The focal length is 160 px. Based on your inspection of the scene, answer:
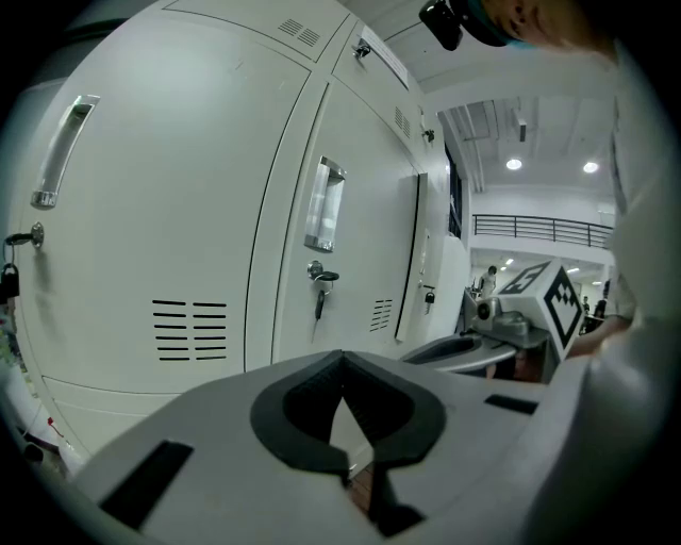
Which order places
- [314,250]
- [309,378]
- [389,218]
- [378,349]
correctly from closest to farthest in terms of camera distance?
1. [309,378]
2. [314,250]
3. [389,218]
4. [378,349]

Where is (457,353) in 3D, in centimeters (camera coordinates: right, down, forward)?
(10.3, 7.3, 11.5)

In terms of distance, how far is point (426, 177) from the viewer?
34.8 centimetres

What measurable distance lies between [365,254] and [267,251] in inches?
5.65

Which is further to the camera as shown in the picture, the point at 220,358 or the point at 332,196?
the point at 332,196

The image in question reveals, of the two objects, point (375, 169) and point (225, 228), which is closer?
point (225, 228)

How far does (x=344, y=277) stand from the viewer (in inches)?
8.54

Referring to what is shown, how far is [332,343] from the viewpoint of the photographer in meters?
0.218

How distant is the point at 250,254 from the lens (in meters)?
0.140

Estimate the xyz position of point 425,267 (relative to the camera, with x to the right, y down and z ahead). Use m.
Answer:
(0.215, -0.010, 0.382)

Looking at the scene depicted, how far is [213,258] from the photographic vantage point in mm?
118

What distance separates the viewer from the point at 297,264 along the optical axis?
16.6 centimetres

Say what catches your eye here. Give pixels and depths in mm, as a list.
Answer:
- handle [326, 202]: 179 mm

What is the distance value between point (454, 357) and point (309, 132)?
275 mm

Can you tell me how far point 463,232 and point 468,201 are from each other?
1248mm

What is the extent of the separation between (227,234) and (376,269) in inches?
8.55

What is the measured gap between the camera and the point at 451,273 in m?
0.556

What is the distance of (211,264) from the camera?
4.61 inches
